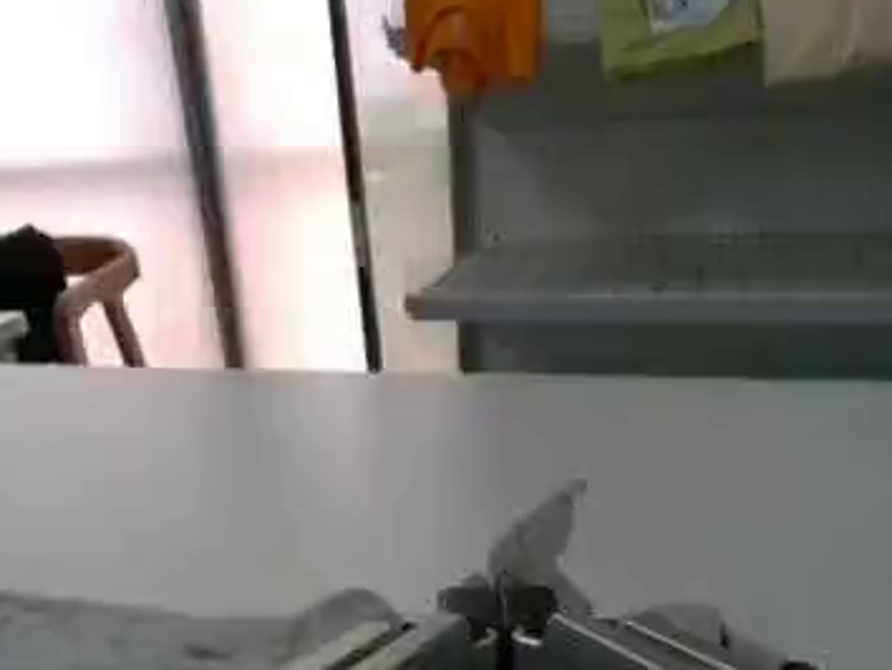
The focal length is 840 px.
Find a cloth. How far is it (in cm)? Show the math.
Location: (474, 6)
Edges: (406, 28), (543, 28)
Span in pixels = 543 - 406 = 137 px
True span: about 18.4 cm
Distance = focal length * true span / span in pixels = 840 * 18.4 / 137 = 112.8 cm
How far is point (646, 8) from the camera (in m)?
1.017
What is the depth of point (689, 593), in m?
0.362
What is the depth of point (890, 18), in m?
0.952
